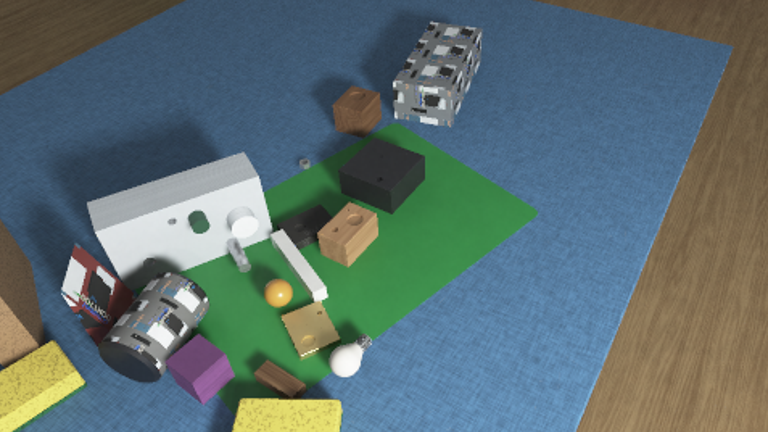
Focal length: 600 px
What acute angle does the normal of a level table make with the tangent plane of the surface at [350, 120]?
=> 0 degrees
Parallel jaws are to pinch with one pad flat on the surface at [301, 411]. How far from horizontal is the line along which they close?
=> 90 degrees
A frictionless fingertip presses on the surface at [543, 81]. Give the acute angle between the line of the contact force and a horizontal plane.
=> 90 degrees
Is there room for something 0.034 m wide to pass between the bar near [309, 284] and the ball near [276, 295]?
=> no
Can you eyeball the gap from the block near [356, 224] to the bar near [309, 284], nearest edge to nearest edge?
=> 0.028 m
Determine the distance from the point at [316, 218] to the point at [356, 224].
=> 0.078 m
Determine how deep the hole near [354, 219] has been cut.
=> 0.004 m
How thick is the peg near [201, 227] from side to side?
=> 0.022 m
